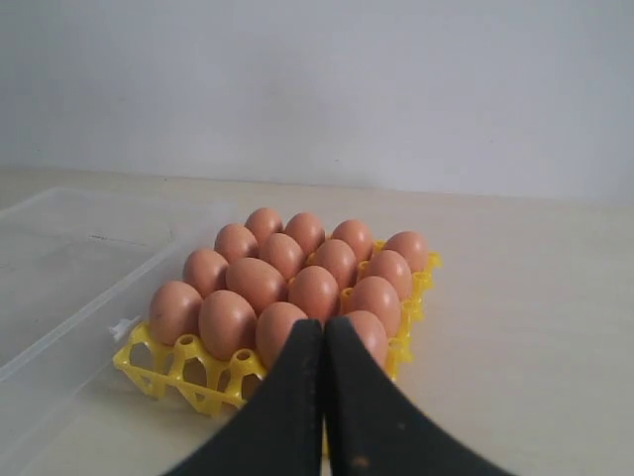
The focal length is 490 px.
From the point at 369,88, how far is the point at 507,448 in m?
0.470

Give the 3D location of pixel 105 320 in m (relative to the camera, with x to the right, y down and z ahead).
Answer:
(-0.159, 0.078, 0.373)

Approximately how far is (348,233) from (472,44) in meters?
0.318

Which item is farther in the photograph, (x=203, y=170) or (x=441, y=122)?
(x=203, y=170)

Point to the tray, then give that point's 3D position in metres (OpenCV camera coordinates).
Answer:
(173, 367), at (-0.101, 0.106, 0.350)

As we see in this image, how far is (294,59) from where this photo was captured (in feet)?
2.177

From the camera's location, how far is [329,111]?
0.686 m

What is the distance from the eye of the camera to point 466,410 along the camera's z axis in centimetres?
35.4

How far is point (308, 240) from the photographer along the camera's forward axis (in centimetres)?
46.9

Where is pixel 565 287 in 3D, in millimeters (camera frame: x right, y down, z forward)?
(247, 68, 488)

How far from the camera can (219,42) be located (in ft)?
2.215

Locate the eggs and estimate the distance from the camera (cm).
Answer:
[256, 283], 38.9 cm

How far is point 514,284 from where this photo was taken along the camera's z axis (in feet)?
1.618

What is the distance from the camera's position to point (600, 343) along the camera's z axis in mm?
414

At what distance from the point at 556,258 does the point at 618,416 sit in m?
0.217

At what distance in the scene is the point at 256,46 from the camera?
66.6cm

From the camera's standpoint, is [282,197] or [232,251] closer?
[232,251]

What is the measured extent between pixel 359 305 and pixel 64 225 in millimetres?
421

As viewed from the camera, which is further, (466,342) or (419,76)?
(419,76)
